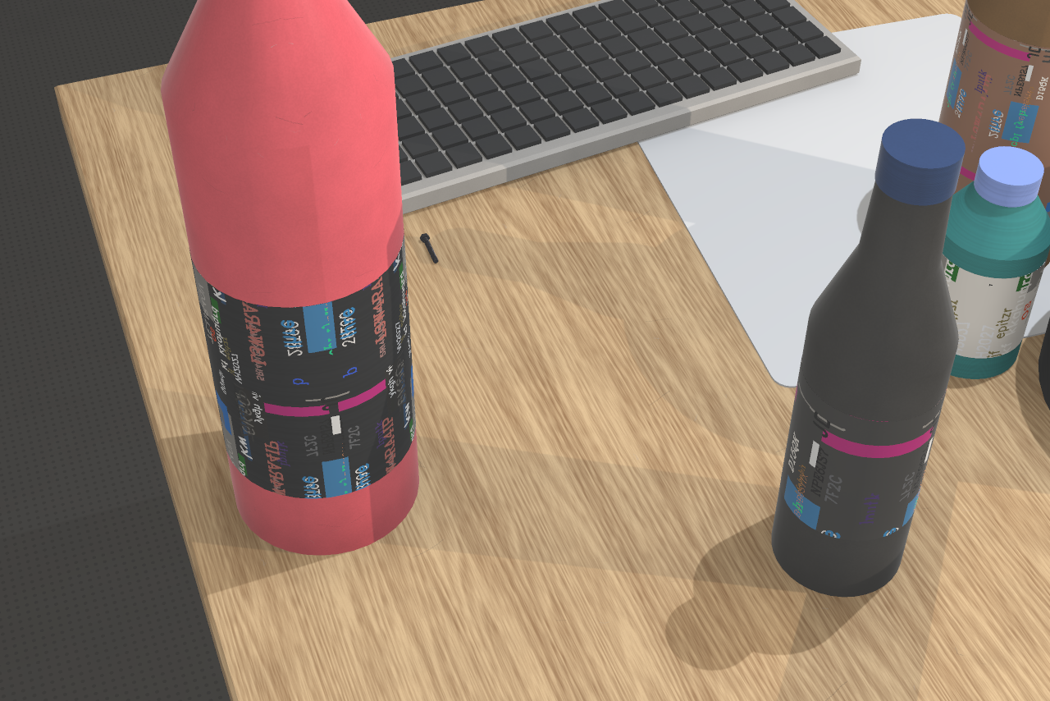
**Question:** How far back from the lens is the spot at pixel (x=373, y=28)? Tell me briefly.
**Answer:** Somewhere near 106.1cm.

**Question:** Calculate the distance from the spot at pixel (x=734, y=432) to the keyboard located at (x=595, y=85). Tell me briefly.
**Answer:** Around 27.5cm.

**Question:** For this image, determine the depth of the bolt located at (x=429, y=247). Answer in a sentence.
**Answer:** It's 90.0cm away.

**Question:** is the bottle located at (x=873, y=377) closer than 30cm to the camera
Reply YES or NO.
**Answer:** NO

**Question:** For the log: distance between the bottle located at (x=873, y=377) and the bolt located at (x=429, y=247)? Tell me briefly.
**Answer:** Estimated: 32.9cm.

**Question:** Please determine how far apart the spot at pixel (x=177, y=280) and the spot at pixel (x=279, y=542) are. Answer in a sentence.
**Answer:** That's roughly 19.9cm.

